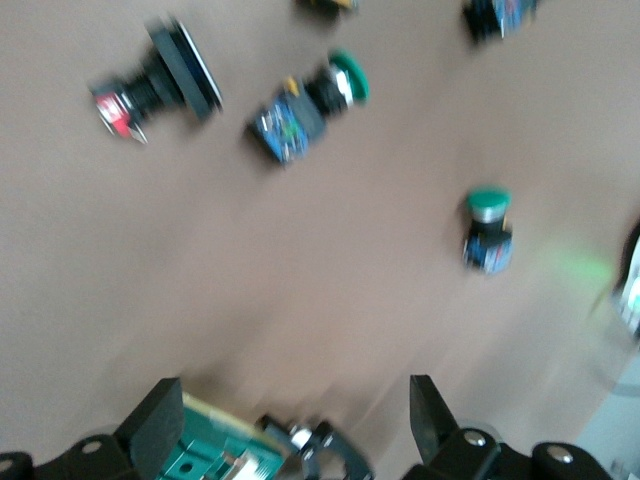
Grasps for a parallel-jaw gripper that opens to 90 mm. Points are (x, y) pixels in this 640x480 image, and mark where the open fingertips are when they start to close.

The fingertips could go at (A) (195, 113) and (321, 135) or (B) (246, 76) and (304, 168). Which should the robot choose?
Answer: B

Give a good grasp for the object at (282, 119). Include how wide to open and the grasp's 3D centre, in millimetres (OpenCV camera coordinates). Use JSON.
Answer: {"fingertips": [[273, 65], [322, 141]], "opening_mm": 60, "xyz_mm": [-16, -91, 259]}

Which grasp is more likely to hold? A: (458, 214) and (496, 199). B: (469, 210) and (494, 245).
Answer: A

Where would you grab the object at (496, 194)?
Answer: [[451, 250], [511, 215]]

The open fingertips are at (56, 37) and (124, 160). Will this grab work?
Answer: No

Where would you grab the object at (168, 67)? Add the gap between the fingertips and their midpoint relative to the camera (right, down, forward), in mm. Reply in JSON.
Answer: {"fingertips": [[116, 35], [200, 137]], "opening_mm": 66, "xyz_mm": [-92, -87, 221]}

